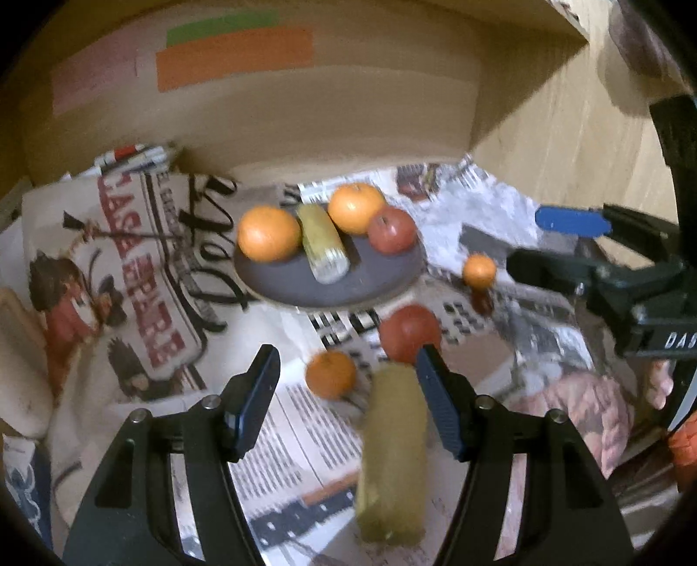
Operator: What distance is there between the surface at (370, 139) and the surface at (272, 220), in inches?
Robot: 9.5 inches
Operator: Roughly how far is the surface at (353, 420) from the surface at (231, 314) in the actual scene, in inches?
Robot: 5.5 inches
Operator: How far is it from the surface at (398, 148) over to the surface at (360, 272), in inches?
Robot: 10.7 inches
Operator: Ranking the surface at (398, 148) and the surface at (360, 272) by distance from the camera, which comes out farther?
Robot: The surface at (398, 148)
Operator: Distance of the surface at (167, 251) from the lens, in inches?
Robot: 9.3 inches
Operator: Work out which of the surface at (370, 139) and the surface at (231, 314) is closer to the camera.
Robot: The surface at (231, 314)
